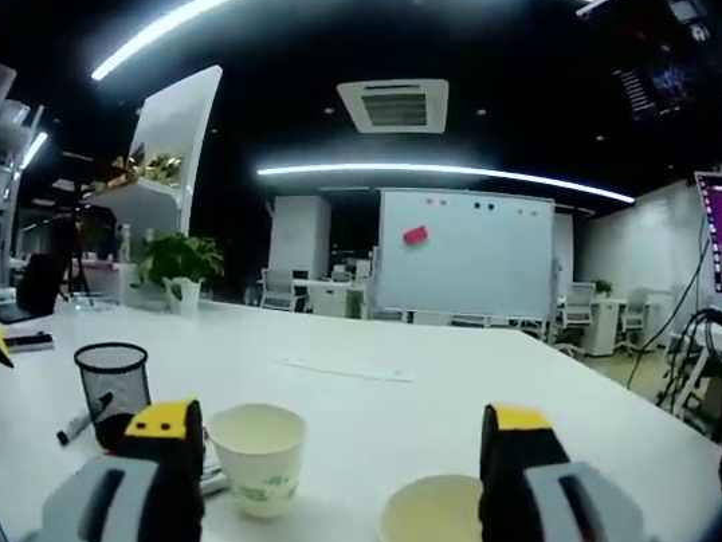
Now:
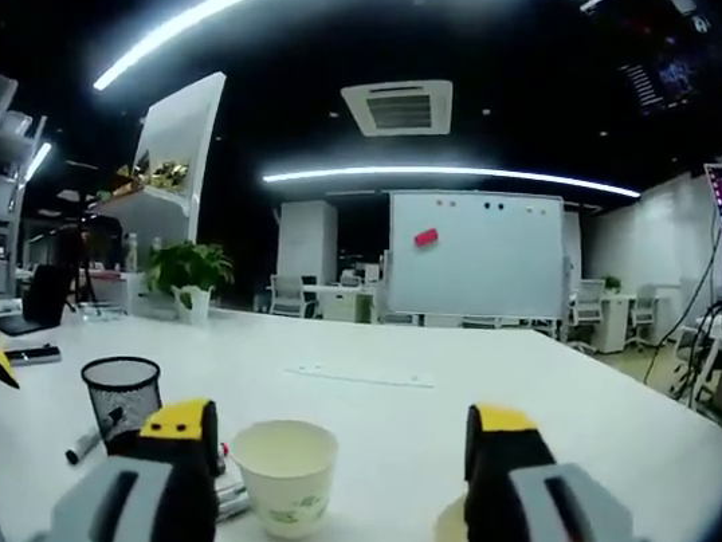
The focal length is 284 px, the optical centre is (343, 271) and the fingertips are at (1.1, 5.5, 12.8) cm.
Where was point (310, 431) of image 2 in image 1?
[283, 415]
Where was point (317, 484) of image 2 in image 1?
[285, 464]
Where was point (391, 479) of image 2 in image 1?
[363, 467]
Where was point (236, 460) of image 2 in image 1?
[212, 439]
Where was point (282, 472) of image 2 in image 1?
[252, 450]
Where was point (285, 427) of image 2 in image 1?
[260, 410]
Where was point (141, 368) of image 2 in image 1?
[130, 353]
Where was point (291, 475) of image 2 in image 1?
[260, 452]
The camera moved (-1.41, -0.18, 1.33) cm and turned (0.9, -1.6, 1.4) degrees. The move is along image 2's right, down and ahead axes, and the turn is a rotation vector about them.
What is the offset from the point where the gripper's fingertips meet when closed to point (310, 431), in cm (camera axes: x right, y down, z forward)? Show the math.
In image 1: (283, 415)
Lens distortion: too large to triangulate
Depth ≈ 18.6 cm
Right of the camera ≈ -2.4 cm
Down from the camera ≈ 11.9 cm
From the fingertips = (right, down, depth) - fingertips = (-2.4, 11.9, 18.6) - (1.1, 5.5, 12.8) = (-3.5, 6.4, 5.8) cm
Would closing now pinch that exact spot? no
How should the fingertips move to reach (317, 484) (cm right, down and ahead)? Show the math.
In image 1: (285, 464)
Lens distortion: too large to triangulate
Depth ≈ 13.6 cm
Right of the camera ≈ -1.6 cm
Down from the camera ≈ 13.0 cm
From the fingertips = (right, down, depth) - fingertips = (-1.6, 13.0, 13.6) - (1.1, 5.5, 12.8) = (-2.7, 7.5, 0.8) cm
Would closing now pinch that exact spot? no
